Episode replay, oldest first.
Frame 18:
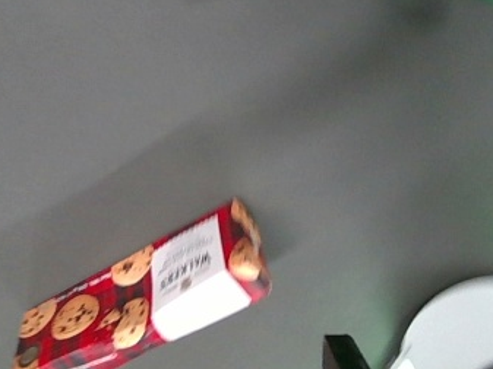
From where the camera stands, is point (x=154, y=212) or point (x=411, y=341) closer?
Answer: Of point (x=154, y=212) and point (x=411, y=341), nearest the camera position is point (x=154, y=212).
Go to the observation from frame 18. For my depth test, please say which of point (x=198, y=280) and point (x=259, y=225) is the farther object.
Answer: Between point (x=198, y=280) and point (x=259, y=225), the more distant from the lens is point (x=259, y=225).
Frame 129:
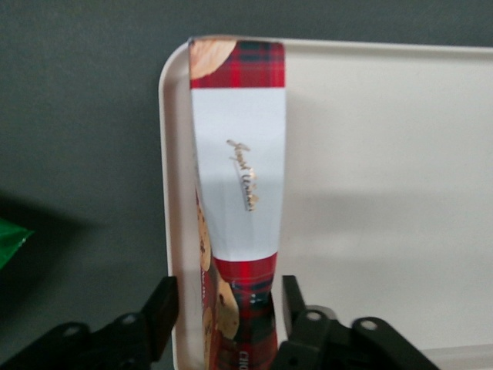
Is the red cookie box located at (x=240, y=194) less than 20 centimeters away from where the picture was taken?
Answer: Yes
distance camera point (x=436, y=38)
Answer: The z-distance from the camera to point (x=436, y=38) is 20.7 centimeters.
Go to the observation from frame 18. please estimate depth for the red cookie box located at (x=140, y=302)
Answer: The red cookie box located at (x=140, y=302) is at a depth of 47.5 centimeters.
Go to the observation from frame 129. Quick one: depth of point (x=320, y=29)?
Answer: Point (x=320, y=29) is at a depth of 19.7 centimeters.
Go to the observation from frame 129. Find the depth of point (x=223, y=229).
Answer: Point (x=223, y=229) is at a depth of 12.5 centimeters.
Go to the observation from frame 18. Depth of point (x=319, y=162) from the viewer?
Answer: From the lens, point (x=319, y=162) is about 51.4 centimeters away.
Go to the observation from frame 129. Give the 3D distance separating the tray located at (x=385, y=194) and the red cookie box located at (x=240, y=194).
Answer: The distance of the tray located at (x=385, y=194) from the red cookie box located at (x=240, y=194) is about 15.2 centimeters.
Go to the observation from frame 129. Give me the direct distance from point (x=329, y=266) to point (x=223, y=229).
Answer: A string stretched from point (x=329, y=266) to point (x=223, y=229) would measure 13.9 centimeters.
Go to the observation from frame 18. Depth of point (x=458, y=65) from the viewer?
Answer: Point (x=458, y=65) lies at roughly 48.6 centimeters from the camera.
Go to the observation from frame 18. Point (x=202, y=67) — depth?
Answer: Measured from the camera, point (x=202, y=67) is 46.3 centimeters away.
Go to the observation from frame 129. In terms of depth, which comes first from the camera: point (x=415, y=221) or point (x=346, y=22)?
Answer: Out of point (x=415, y=221) and point (x=346, y=22), closest to the camera is point (x=346, y=22).
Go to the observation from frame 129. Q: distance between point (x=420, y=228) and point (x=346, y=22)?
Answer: The real-world distance between point (x=420, y=228) and point (x=346, y=22) is approximately 16.4 centimeters.
